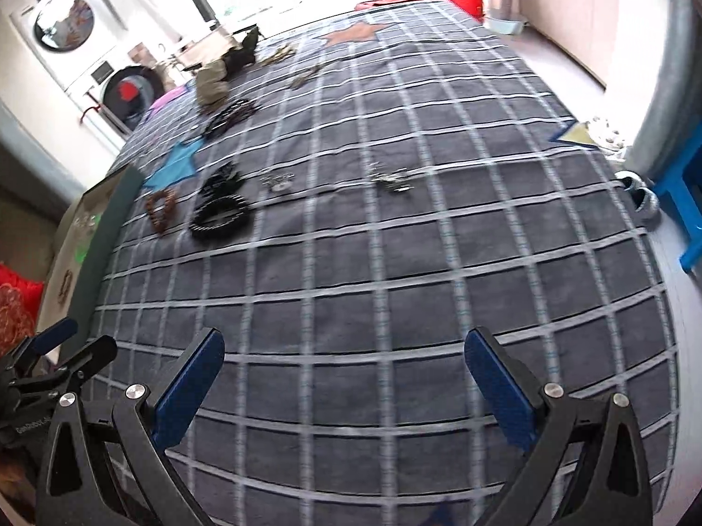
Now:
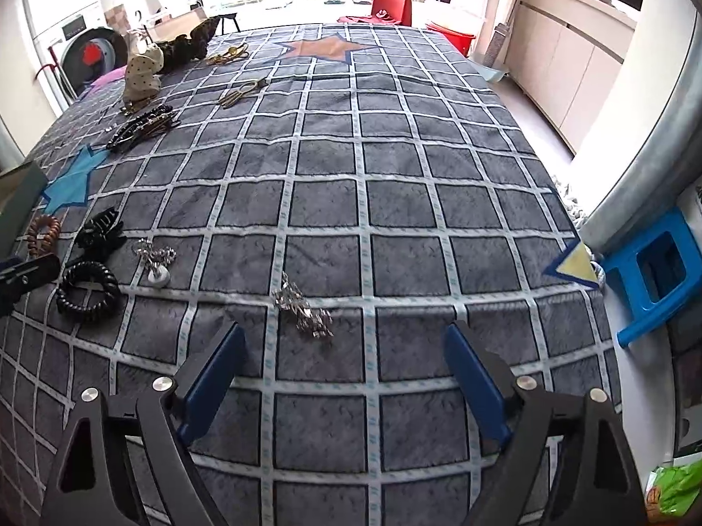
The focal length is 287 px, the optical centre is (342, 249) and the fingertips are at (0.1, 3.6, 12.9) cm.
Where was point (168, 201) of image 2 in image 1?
[276, 149]
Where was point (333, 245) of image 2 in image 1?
[399, 144]
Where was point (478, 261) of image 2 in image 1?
[498, 138]
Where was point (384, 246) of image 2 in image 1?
[433, 140]
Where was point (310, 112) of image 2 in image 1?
[362, 78]
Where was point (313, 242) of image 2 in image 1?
[386, 146]
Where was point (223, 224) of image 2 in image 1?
[322, 150]
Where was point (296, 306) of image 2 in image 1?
[383, 179]
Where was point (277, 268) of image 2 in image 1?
[365, 164]
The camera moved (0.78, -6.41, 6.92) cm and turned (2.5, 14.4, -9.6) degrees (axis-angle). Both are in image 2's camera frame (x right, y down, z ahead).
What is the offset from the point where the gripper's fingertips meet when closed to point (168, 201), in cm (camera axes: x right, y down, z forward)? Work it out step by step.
Same point in image 1: (276, 149)
Lens distortion: noticeable, but triangulation still works here
Without the rotation = (276, 149) rotated by (-2.5, -14.4, 9.6) degrees = (214, 138)
Disparity in y = 138 - 201 = -63 px
Pixels from centre = 138 - 249 = -111 px
Depth = (focal length × move down - pixels from centre × move ahead) / disparity = (287 × (-6.41) - (-111) × 6.92) / (-63) = (-1839.67 - (-768.12)) / (-63) = -1071.55 / (-63) = 17.0 cm
Right of the camera ≈ -12.1 cm
Down from the camera ≈ -3.3 cm
From the fingertips = (right, down, depth) - fingertips = (-12.1, -3.3, 17.0) - (0.1, 3.6, 12.9) = (-12.2, -6.9, 4.1) cm
Between the fingers? no
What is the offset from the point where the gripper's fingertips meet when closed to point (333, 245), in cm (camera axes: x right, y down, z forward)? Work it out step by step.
Same point in image 1: (399, 144)
Lens distortion: too large to triangulate
Estimated depth ≈ 14.4 cm
Right of the camera = (x - centre x) × depth / focal length = (333 - 342) × 14.4 / 287 = -0.5 cm
Down from the camera = (y - centre y) × depth / focal length = (245 - 249) × 14.4 / 287 = -0.2 cm
From the fingertips = (right, down, depth) - fingertips = (-0.5, -0.2, 14.4) - (0.1, 3.6, 12.9) = (-0.6, -3.8, 1.5) cm
Between the fingers? no
